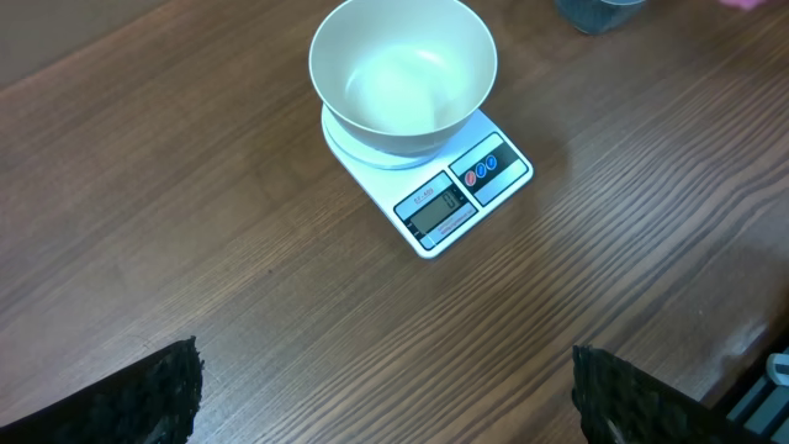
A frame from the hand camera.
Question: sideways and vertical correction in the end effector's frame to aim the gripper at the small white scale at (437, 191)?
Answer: 4.1 centimetres right, 7.4 centimetres down.

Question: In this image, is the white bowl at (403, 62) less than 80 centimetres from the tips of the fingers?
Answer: Yep.

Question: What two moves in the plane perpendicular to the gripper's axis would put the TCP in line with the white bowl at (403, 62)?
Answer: 0.9 centimetres right, 3.9 centimetres up.

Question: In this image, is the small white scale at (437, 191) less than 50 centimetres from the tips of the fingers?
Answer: Yep.

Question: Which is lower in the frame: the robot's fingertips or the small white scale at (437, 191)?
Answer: The robot's fingertips.

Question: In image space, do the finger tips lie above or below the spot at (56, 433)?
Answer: Above.

